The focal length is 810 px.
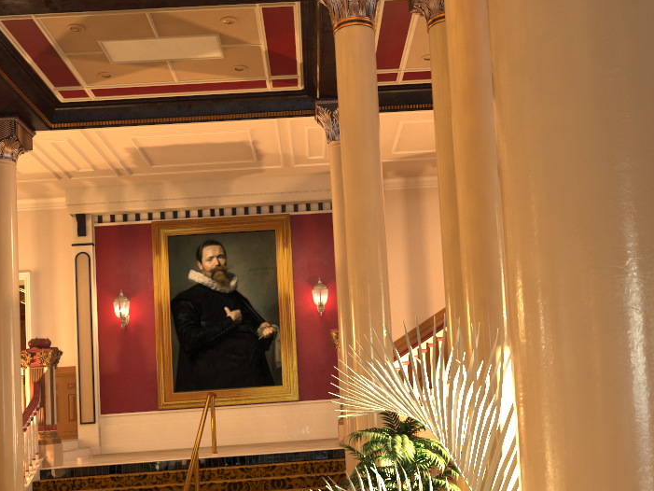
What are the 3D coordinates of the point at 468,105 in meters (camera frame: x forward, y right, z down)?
(6.25, 1.06, -1.04)

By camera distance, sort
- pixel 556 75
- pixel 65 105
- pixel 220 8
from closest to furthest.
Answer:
1. pixel 556 75
2. pixel 220 8
3. pixel 65 105

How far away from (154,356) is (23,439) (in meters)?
4.54

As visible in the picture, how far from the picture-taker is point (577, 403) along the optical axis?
44.6 inches

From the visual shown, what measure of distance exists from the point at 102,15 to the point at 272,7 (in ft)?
5.67

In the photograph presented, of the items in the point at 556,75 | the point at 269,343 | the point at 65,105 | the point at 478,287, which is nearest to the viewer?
the point at 556,75

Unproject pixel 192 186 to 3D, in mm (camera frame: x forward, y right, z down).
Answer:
(14935, -2415, -1034)

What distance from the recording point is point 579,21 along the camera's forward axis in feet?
4.00

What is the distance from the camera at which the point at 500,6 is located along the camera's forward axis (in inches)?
52.8

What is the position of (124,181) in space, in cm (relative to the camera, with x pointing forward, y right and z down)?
(1472, -358, -110)

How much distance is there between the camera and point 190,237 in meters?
15.1

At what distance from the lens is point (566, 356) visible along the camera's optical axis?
3.79ft

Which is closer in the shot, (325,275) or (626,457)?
(626,457)

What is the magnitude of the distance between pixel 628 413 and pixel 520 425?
19cm

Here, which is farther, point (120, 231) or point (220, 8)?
point (120, 231)

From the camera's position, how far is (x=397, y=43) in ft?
31.8

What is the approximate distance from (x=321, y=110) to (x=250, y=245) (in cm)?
521

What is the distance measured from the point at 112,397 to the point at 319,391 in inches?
148

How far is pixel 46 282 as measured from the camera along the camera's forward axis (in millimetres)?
15205

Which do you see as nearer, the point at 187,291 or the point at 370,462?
the point at 370,462

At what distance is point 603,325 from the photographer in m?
1.13

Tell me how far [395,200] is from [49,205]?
6.45 metres

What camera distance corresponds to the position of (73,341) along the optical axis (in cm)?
1499
